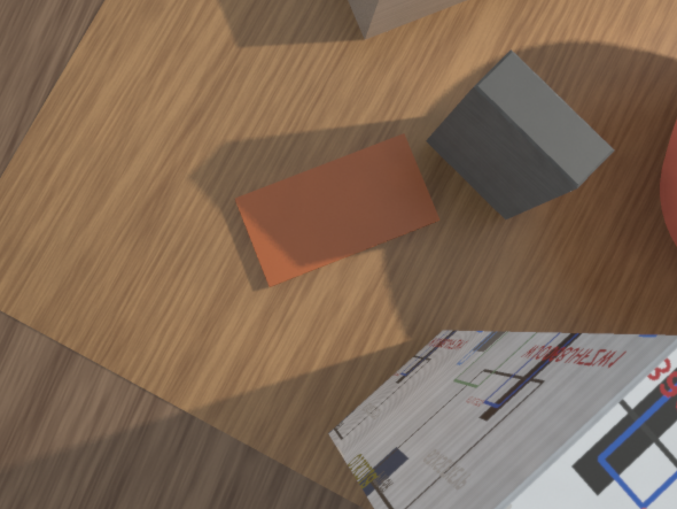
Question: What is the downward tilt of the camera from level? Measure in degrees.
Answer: 82°

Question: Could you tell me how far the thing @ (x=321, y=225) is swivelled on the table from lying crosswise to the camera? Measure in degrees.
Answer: 22°

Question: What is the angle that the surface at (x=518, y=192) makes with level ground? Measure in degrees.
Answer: 90°

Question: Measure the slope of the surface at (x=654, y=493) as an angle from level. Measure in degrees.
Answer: 0°

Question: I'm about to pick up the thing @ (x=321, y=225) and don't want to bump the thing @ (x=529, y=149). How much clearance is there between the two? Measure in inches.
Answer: 0.3 inches

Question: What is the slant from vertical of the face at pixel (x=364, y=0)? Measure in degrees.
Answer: 0°

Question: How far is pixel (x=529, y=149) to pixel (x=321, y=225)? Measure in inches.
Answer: 3.1 inches

